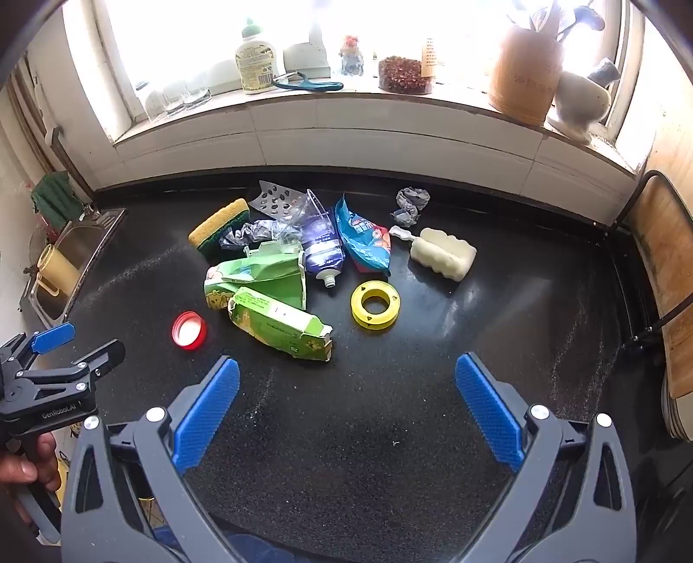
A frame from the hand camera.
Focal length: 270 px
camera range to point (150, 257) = 0.405 metres.
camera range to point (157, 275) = 0.379 metres.
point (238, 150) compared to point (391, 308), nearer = Point (391, 308).
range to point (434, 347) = 0.294 metres.
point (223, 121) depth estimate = 0.360 metres.
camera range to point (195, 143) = 0.406 metres.
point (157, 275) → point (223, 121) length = 0.292 metres.
